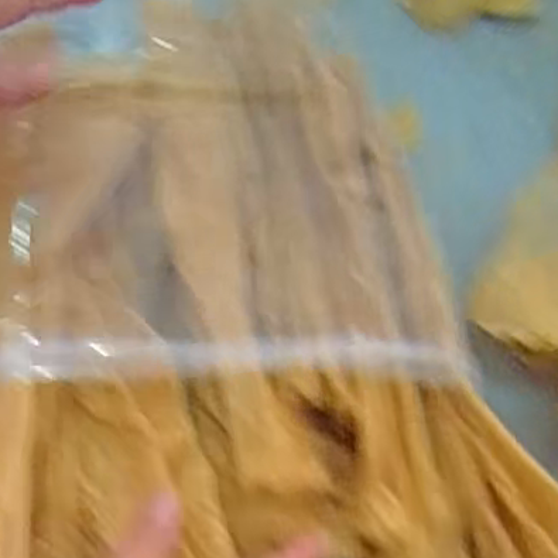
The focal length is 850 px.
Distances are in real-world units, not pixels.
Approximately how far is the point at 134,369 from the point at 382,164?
20.0 centimetres

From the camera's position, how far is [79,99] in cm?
48.4

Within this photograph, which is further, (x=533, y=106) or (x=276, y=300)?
(x=533, y=106)

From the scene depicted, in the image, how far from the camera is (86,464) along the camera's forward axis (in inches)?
16.83

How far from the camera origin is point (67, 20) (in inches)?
19.13

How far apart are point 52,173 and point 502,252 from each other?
33.1 centimetres

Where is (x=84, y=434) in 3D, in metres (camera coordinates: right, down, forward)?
(-0.102, 0.081, 0.429)

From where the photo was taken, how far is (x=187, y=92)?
51.5 cm

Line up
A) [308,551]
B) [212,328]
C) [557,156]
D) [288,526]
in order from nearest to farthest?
1. [308,551]
2. [288,526]
3. [212,328]
4. [557,156]

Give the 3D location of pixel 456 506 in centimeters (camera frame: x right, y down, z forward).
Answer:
(10.3, 13.4, 49.6)

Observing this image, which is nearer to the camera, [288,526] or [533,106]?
[288,526]

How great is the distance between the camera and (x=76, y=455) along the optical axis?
16.81 inches

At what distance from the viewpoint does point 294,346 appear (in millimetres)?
459

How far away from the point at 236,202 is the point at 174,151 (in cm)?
4.7

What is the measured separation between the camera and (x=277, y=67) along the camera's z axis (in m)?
0.534

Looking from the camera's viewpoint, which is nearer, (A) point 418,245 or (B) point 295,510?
(B) point 295,510

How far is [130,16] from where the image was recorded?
1.746 ft

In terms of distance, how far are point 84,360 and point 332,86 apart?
23.2 centimetres

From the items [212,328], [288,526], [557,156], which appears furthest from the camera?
[557,156]

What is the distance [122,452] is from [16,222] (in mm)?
138

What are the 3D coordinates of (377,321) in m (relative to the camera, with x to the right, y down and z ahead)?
(0.056, 0.026, 0.500)

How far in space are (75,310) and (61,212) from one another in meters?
0.059

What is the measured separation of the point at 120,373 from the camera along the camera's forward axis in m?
0.430
